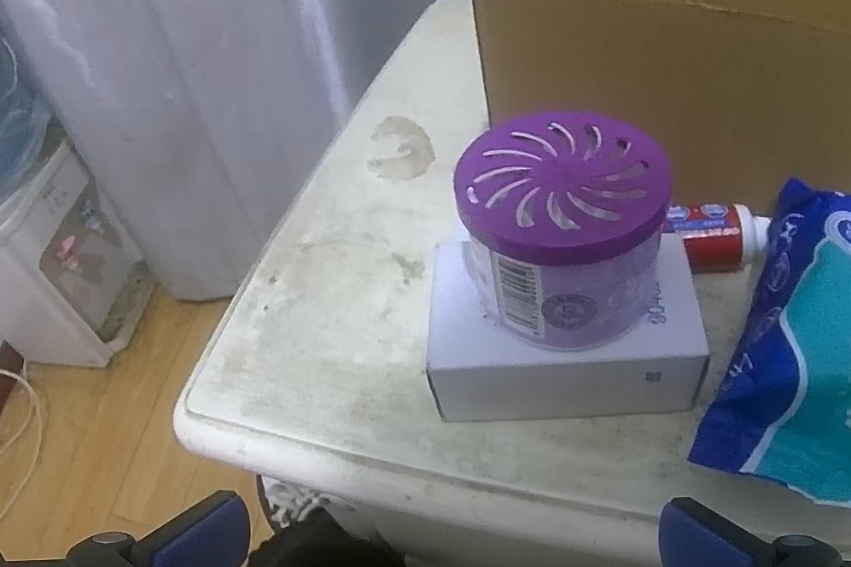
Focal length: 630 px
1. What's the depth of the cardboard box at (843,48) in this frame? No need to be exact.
~178mm
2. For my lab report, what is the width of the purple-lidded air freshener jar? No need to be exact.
~55mm
